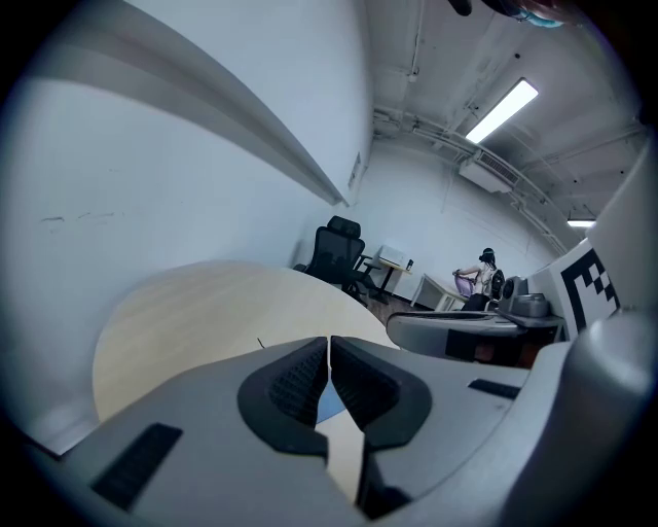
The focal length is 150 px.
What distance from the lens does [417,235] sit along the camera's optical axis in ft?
9.285

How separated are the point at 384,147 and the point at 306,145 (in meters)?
2.784

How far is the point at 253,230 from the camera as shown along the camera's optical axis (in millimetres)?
941

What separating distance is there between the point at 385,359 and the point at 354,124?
2090 mm

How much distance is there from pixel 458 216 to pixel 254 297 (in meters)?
3.682

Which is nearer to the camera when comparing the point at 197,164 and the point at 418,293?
the point at 197,164

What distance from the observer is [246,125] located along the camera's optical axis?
1.793ft

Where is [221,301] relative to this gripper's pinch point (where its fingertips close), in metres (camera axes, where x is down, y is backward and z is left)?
(0.092, -0.375, 0.393)

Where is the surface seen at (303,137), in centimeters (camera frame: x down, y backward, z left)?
(-72.9, -77.2, 14.7)

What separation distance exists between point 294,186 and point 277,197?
0.236 metres

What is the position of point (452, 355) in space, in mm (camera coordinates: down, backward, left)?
(68, -83, -89)

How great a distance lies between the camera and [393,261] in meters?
2.749

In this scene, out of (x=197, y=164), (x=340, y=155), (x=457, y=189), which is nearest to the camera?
(x=197, y=164)

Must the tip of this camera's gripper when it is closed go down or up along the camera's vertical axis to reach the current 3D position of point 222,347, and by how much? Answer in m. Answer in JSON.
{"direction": "down", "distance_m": 0.175}

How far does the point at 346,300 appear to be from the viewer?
83.4 cm

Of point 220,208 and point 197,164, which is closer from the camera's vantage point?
point 197,164

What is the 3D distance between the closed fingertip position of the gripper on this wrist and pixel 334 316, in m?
0.570

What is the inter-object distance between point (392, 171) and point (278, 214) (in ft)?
8.975

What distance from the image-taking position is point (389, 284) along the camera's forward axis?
3114 mm

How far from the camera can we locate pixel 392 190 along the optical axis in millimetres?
2823

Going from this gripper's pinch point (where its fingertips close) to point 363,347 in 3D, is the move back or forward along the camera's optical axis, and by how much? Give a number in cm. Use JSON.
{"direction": "back", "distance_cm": 2.7}

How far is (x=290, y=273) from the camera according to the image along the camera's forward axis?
0.914m

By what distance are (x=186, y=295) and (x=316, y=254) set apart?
124.3 centimetres

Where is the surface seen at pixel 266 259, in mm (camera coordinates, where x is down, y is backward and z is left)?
(-6, -1220, 506)

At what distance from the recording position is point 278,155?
33.78 inches

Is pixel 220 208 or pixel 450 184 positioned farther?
pixel 450 184

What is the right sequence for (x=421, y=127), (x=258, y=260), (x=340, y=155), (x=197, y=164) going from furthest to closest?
(x=421, y=127) > (x=340, y=155) > (x=258, y=260) > (x=197, y=164)
